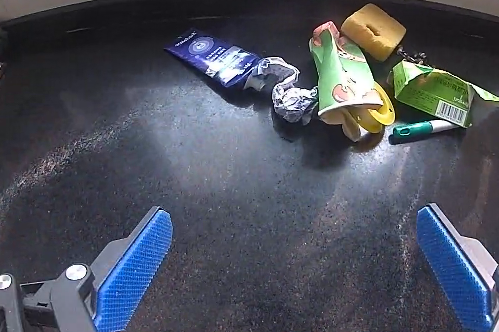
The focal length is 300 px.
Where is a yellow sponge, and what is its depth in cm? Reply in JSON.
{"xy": [374, 31], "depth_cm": 33.7}
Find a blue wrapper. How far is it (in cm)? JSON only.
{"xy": [211, 56], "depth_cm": 33.9}
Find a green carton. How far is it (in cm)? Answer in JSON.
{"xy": [443, 92], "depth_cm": 31.7}
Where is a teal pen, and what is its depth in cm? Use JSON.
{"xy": [420, 129], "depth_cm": 31.2}
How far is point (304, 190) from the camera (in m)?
0.278
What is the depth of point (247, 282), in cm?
22.7
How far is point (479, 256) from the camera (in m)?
0.073
